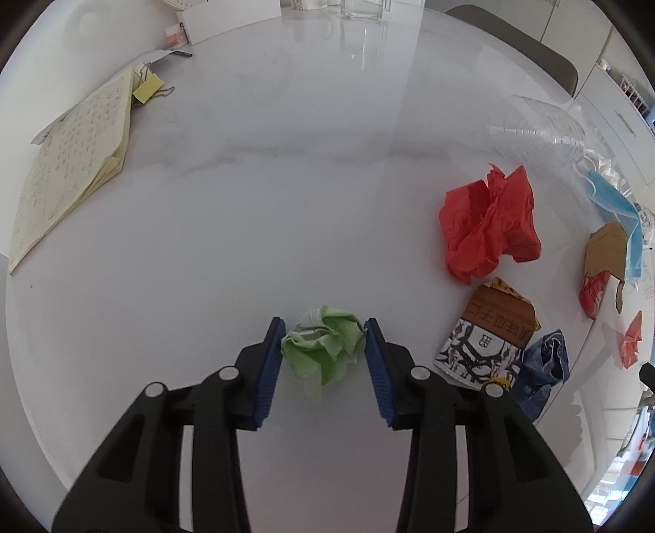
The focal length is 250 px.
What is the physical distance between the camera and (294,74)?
21.4 cm

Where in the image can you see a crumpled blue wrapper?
(547, 363)

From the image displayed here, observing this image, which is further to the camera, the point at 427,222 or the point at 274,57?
the point at 274,57

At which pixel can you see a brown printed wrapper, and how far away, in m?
[489,340], 0.107 m

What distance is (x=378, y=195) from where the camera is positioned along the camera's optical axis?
157 millimetres

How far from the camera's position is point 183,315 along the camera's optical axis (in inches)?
5.28

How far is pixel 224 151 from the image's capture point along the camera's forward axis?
0.576ft

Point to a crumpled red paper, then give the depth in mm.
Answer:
(489, 228), 113 mm

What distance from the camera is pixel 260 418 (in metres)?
0.07

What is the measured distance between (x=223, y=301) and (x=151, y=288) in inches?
2.27

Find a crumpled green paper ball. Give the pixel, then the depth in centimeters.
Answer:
(326, 347), 10.3 centimeters

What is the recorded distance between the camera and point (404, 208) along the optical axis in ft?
0.50

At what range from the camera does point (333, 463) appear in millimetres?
106

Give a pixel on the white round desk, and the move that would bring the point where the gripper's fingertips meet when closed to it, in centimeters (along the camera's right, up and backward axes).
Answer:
(287, 185), offset (-2.4, 8.9, -3.1)

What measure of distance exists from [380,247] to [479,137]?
0.530 feet

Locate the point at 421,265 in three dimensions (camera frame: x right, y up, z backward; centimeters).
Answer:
(5.8, 0.1, -14.1)

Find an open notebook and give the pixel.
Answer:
(70, 168)

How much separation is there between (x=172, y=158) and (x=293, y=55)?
206 mm

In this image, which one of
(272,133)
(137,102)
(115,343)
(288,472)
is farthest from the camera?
(137,102)

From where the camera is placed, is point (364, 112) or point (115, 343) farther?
point (364, 112)

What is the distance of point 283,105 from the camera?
19.3 centimetres

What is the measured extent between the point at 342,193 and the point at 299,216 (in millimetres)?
32

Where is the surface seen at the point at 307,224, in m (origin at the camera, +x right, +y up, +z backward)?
(-0.010, 0.026, -0.151)
